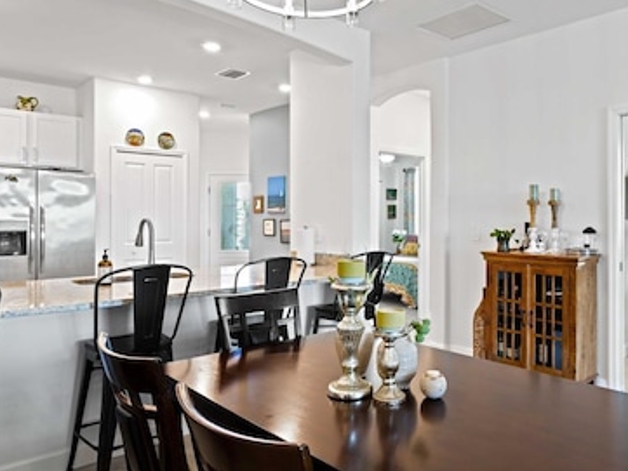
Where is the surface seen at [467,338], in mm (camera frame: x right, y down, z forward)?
(1435, 955, 5000)

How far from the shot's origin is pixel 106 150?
20.3 feet

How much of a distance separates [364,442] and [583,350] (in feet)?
10.4

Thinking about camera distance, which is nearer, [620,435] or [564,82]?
[620,435]

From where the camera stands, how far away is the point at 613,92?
150 inches

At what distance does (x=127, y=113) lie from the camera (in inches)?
249

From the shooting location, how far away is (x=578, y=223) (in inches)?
161

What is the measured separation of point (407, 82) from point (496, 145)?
1.26m

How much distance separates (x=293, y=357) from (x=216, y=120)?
661 cm

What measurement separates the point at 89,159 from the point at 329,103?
2.97 metres

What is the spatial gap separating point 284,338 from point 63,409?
4.19ft

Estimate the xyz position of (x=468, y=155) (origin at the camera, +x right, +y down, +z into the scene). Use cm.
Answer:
(146, -75, 495)

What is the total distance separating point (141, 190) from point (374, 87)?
284 centimetres

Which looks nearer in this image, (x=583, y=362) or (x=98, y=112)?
(x=583, y=362)

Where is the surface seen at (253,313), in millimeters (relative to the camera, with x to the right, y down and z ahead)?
(-265, 356, 2612)

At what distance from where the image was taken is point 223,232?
8810mm

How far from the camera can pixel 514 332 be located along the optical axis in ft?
14.0

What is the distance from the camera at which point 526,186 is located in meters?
4.47

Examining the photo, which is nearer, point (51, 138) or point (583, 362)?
point (583, 362)

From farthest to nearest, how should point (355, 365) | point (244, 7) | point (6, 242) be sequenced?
point (6, 242)
point (244, 7)
point (355, 365)

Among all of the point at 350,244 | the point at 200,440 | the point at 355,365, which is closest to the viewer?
the point at 200,440

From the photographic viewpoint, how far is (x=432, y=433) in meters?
1.37

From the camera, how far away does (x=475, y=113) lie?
191 inches
